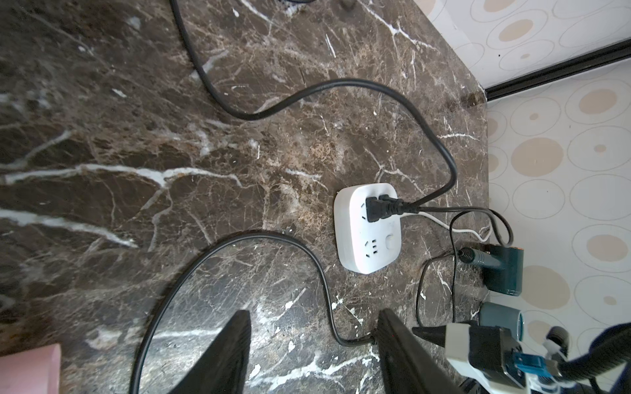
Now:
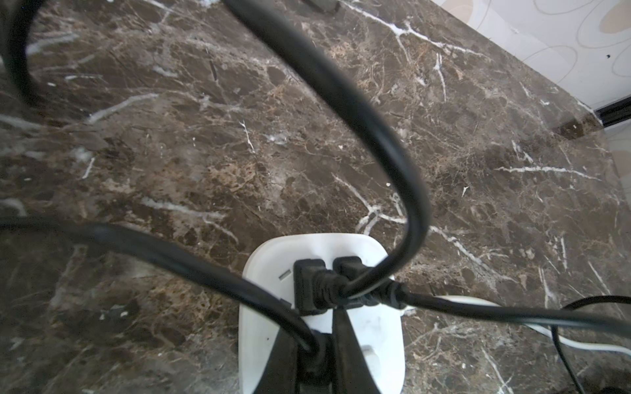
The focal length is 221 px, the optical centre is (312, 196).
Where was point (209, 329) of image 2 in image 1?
[322, 235]
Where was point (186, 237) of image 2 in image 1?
[307, 189]
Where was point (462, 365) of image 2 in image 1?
[413, 243]
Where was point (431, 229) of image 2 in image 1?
[404, 176]
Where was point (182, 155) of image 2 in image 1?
[297, 140]
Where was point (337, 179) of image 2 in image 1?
[366, 150]
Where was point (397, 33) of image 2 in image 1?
[393, 33]
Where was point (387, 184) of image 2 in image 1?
[387, 151]
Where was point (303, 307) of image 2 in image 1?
[372, 218]
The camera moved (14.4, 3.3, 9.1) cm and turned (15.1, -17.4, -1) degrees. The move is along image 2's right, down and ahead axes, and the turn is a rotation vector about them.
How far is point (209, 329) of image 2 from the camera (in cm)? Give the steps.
Match in image 1: (322, 235)
Lens distortion: small, but non-square pixels can throw off triangulation
Depth by eye ≈ 12.9 cm
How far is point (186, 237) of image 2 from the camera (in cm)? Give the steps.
Match in image 1: (307, 189)
Lens distortion: small
With the camera's turn undone = (307, 189) rotated by (-15.1, 17.4, 1) degrees = (377, 250)
Shift in x = 377 - 186 = 191 px
Pixels from centre = 377 - 312 = 65 px
Depth = (focal length · move right - pixels from centre · move ahead) / shift = (221 · 14.4 - 65 · 9.1) / 191 = (3182.4 - 591.5) / 191 = 2590.9 / 191 = 13.6 cm
